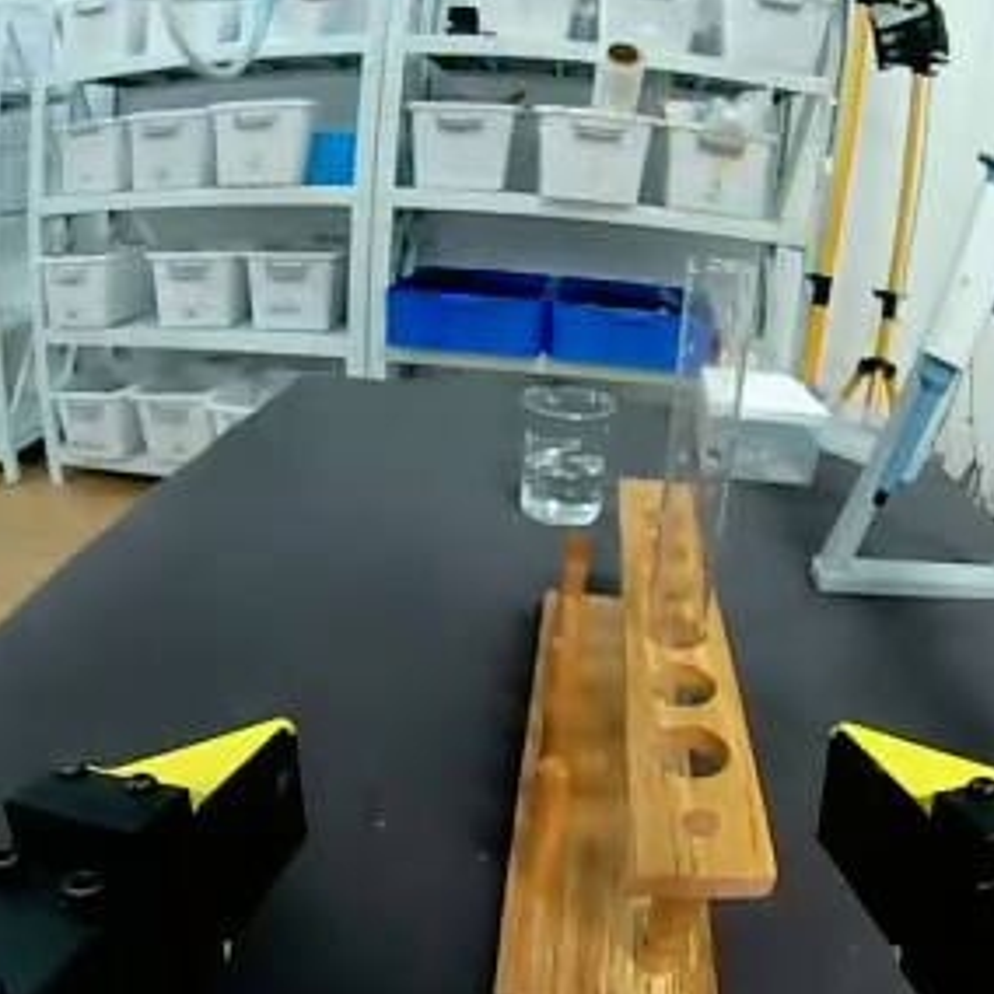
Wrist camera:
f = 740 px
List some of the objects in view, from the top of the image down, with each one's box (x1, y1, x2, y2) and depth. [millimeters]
white storage bin: [210, 98, 315, 186]; 1697 mm
white storage bin: [410, 102, 518, 192]; 1758 mm
white storage bin: [536, 108, 654, 206]; 1672 mm
white storage bin: [126, 108, 214, 192]; 1747 mm
white storage bin: [56, 119, 130, 196]; 1764 mm
white storage bin: [662, 122, 777, 220]; 1732 mm
white storage bin: [248, 248, 346, 332]; 1932 mm
white storage bin: [42, 248, 150, 332]; 1897 mm
white storage bin: [147, 252, 248, 329]; 1900 mm
blue plastic bin: [388, 266, 553, 357]; 1835 mm
blue plastic bin: [550, 276, 682, 371]; 1836 mm

